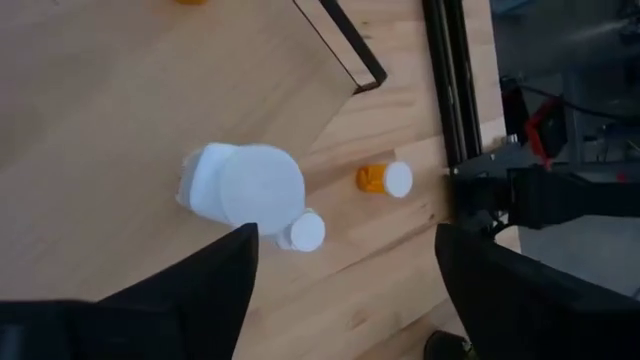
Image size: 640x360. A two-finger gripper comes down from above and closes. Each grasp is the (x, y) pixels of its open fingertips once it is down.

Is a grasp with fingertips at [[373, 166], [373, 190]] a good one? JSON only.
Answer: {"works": false, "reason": "too_narrow"}

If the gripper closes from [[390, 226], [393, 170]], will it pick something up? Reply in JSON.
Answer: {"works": false, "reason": "finger_hits_object"}

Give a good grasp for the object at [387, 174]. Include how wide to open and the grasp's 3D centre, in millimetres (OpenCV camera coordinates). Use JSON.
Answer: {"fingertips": [[383, 202], [384, 155]], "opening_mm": 63, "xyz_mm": [82, -6, 430]}

